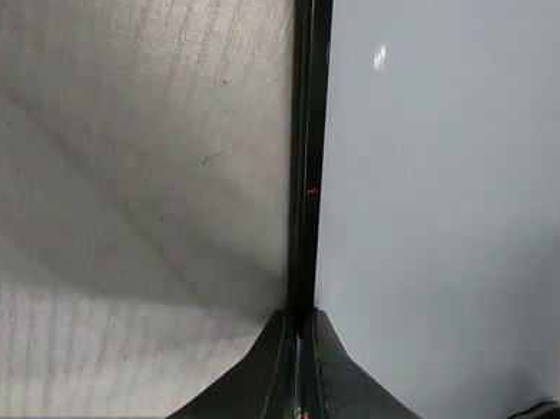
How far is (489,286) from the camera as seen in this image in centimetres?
16.8

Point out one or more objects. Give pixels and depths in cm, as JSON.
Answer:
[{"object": "whiteboard", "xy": [516, 162], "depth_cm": 14.4}]

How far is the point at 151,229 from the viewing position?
4.57 inches

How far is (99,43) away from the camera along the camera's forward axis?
3.75 inches

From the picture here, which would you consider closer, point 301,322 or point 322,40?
point 322,40

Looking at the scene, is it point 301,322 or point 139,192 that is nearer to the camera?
point 139,192

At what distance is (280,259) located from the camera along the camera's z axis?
13.0 centimetres

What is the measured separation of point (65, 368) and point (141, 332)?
1.8cm

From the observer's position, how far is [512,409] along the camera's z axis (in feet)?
0.735

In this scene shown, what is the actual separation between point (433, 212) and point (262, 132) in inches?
2.09

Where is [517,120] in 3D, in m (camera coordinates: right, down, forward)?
(0.058, -0.022, 0.136)

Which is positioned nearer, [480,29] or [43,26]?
[43,26]

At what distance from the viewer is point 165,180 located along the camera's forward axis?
0.368 ft

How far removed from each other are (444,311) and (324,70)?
0.294ft

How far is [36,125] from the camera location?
97 mm

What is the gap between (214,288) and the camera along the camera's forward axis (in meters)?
0.130

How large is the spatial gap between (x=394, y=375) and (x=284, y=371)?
8.0 centimetres

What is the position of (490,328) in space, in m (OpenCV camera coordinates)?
(0.070, 0.039, 0.181)
